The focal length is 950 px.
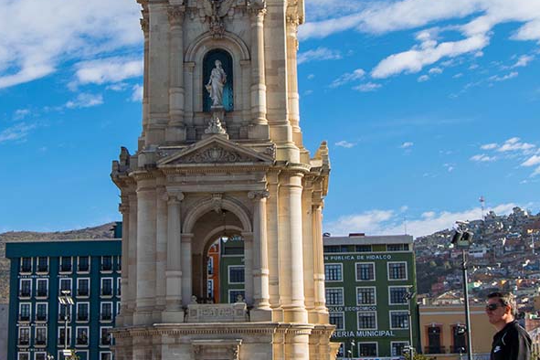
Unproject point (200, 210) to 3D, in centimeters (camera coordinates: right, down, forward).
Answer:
(-373, 163, 5079)

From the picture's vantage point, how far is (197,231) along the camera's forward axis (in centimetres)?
5550

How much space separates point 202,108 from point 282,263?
394 inches

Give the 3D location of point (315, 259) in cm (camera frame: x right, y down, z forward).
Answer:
(259, 453, 5496)

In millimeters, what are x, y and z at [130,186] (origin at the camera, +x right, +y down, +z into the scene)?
(-7947, 385, 53677)

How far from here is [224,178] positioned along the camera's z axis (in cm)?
5017

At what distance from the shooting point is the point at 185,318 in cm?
4907

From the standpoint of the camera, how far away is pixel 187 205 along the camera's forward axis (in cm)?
5074

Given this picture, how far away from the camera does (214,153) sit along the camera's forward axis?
50185 mm

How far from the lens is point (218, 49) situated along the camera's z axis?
54.2 m

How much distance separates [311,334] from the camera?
53.4 m

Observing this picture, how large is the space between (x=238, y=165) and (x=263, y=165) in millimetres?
1342

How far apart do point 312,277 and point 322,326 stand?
9.64 feet

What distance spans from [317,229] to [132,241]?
10969 millimetres

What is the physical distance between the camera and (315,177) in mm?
55082

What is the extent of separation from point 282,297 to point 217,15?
16.3 m

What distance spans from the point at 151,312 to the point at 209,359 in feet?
14.0

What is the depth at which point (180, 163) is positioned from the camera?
50.0 metres
